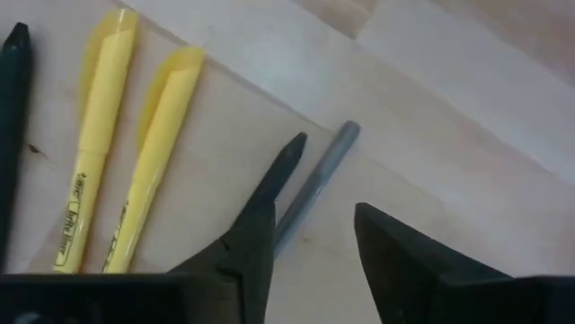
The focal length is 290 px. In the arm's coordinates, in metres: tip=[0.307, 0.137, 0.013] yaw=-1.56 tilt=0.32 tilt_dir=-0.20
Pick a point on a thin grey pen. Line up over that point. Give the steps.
Thin grey pen: pixel (298, 210)
Spot straight below the gripper: (308, 202)
Gap right in the picture ≈ -0.005 m
Gap up in the picture ≈ -0.003 m
Picture right, in the arm's axes = (cos(yaw), sin(yaw)) = (cos(-1.56), sin(-1.56)) = (0.011, -1.000)
Picture up, in the arm's axes = (-sin(yaw), cos(yaw)) = (1.000, 0.011)
Move = gap right × picture right + gap up × picture up = -0.005 × (0.011, -1.000) + (-0.003) × (1.000, 0.011) = (-0.003, 0.005) m
Goal = tip + move = (0.307, 0.137) + (-0.003, 0.005) = (0.304, 0.142) m
Distance to move = √((-0.003)² + 0.005²) = 0.006 m
Lined up before moving (within 0.02 m)? 0.006 < 0.02, so yes
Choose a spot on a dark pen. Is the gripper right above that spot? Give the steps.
Dark pen: pixel (16, 49)
Spot straight below the gripper: (308, 202)
Gap right in the picture ≈ -0.123 m
Gap up in the picture ≈ 0.066 m
Picture right, in the arm's axes = (cos(yaw), sin(yaw)) = (cos(-1.56), sin(-1.56)) = (0.011, -1.000)
Picture up, in the arm's axes = (-sin(yaw), cos(yaw)) = (1.000, 0.011)
Move = gap right × picture right + gap up × picture up = -0.123 × (0.011, -1.000) + 0.066 × (1.000, 0.011) = (0.065, 0.124) m
Goal = tip + move = (0.307, 0.137) + (0.065, 0.124) = (0.372, 0.261) m
Distance to move = √(0.065² + 0.124²) = 0.140 m
Lined up (within 0.02 m)? 0.140 ≥ 0.02, so no
